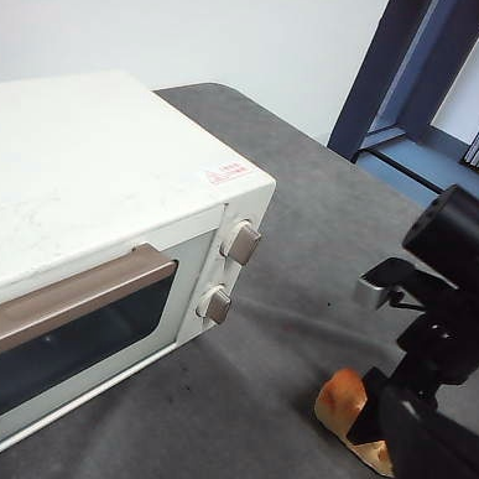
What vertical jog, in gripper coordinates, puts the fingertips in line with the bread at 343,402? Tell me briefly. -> It's 8.9 in down.
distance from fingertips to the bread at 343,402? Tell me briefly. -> Something like 17.0 in.
